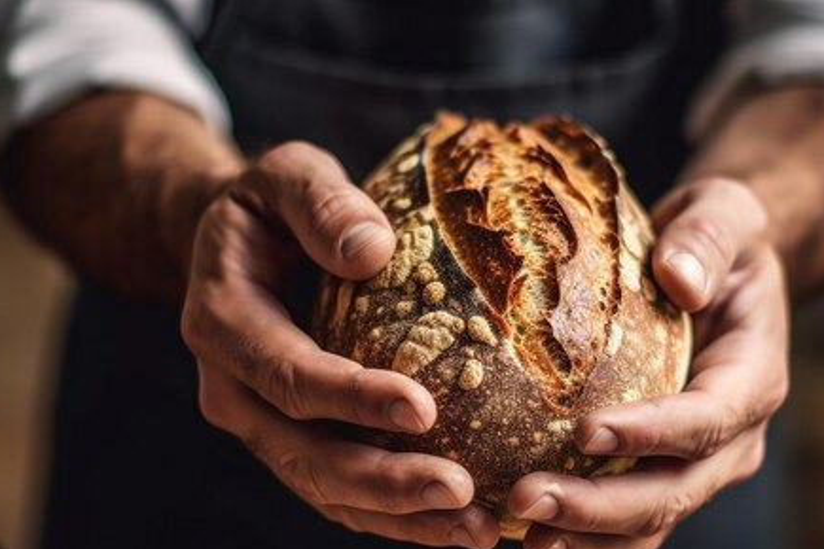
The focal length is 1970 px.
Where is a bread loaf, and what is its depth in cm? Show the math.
Position in the image: (512, 296)
Edges: (466, 118), (523, 531)
Apparent size = √((523 − 466)² + (531 − 118)²) = 417 px
Physical size ≈ 13.5 cm
Distance = focal length × physical size ÷ apparent size = 1970 × 13.5 ÷ 417 = 63.8 cm
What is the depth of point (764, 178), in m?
0.80
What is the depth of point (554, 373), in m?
0.62
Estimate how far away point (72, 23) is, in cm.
83.0
